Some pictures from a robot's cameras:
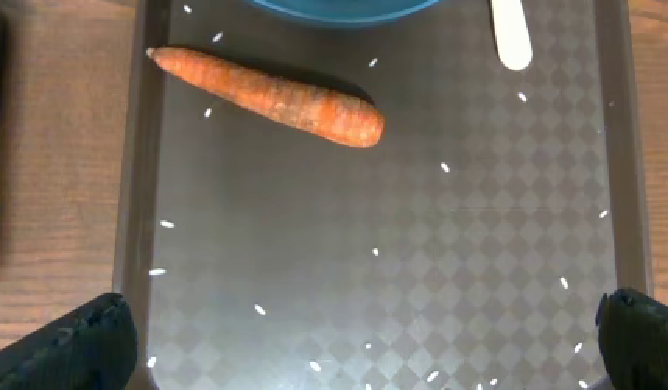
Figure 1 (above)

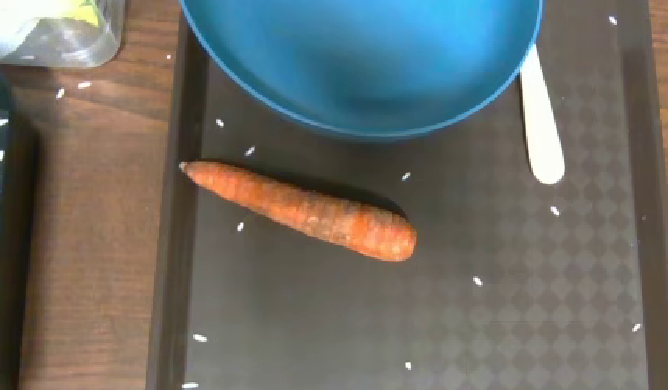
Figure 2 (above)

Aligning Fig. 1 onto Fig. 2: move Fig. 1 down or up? Down
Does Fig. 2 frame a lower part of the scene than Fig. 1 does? No
